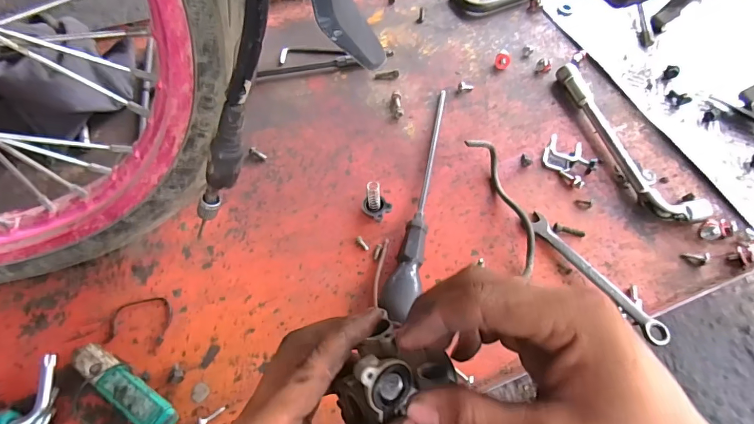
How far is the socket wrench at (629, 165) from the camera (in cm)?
46.4
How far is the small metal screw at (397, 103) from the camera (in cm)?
50.0
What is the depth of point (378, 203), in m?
0.40
